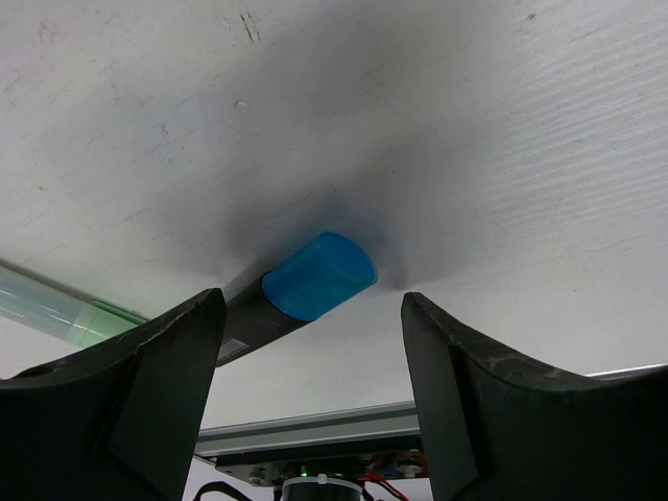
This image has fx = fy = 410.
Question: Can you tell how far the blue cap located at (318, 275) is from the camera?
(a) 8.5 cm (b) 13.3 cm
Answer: (b)

